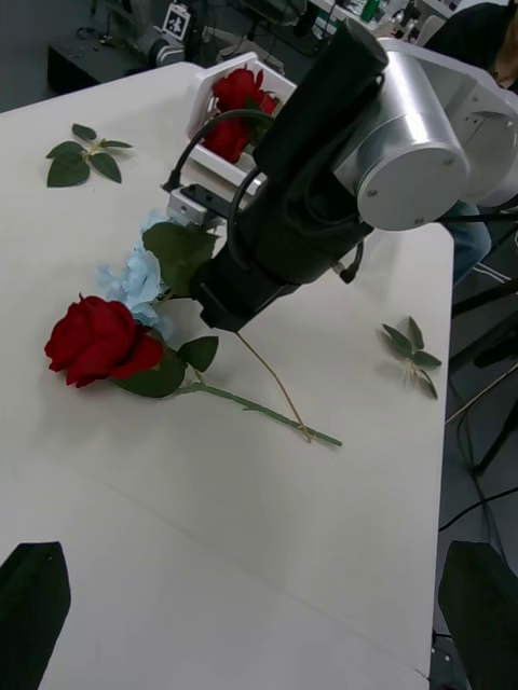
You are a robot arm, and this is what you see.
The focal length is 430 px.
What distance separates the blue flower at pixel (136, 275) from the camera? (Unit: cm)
39.7
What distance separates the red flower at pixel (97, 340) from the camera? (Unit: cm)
34.6
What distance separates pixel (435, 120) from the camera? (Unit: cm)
23.3
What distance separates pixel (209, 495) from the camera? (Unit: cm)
37.3
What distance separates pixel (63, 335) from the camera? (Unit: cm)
35.3
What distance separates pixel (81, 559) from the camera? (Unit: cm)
30.5
